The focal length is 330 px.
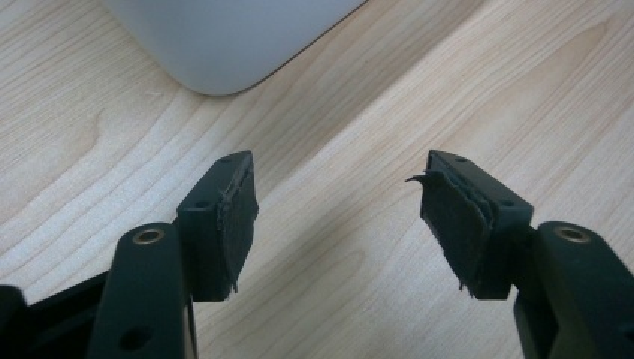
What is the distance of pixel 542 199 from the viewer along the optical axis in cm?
15.5

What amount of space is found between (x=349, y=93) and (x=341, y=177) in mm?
44

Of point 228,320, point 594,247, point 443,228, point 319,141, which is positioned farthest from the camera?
point 319,141

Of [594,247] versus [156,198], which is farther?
[156,198]

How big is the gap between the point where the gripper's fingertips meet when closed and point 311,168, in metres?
0.05

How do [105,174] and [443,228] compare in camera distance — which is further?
[105,174]

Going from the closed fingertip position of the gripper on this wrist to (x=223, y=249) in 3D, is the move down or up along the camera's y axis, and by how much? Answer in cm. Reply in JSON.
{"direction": "down", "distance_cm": 2.1}

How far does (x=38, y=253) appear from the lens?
0.14 metres

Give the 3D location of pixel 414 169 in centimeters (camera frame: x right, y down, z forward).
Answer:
(4.7, -0.5, 15.6)

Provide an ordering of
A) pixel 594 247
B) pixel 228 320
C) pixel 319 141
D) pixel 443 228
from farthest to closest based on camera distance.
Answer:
1. pixel 319 141
2. pixel 228 320
3. pixel 443 228
4. pixel 594 247

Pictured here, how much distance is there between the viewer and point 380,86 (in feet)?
0.55

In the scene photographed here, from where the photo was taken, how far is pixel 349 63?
0.553 feet

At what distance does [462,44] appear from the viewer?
0.575 feet

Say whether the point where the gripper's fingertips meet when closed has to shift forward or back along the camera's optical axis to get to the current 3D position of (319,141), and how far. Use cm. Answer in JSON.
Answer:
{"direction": "forward", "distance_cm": 4.9}

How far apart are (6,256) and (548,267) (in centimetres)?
19.3

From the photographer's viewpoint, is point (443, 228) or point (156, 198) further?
point (156, 198)

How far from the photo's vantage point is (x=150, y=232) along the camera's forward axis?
0.07m

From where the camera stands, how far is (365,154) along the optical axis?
15.6 centimetres

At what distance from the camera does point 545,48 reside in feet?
0.58

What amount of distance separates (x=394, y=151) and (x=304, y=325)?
0.09 meters

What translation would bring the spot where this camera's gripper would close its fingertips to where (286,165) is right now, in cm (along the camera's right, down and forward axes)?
(-1.9, -0.2, 4.5)

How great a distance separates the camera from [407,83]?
0.17 m

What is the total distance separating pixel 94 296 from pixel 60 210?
0.10 m

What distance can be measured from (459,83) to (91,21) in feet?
0.64

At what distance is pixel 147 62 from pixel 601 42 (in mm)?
246

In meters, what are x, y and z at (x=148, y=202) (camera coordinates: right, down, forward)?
(-0.076, 0.010, 0.146)

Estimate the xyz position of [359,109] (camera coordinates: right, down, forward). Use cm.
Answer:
(2.1, -3.5, 16.2)
